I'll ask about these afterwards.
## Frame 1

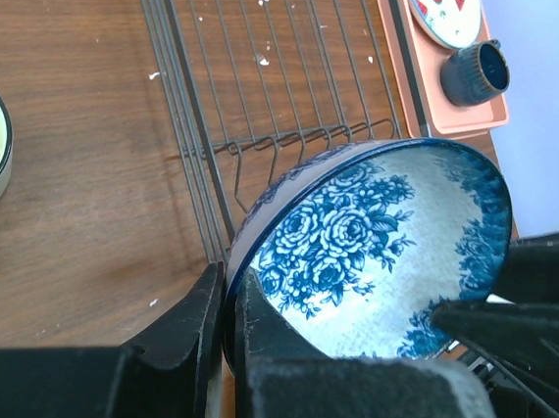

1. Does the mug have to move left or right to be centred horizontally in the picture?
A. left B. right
A
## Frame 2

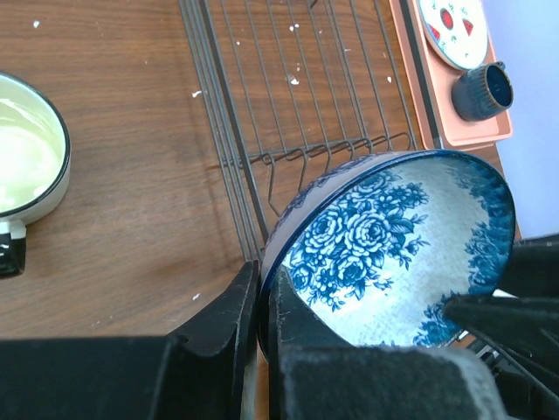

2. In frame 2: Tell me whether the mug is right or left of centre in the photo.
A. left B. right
B
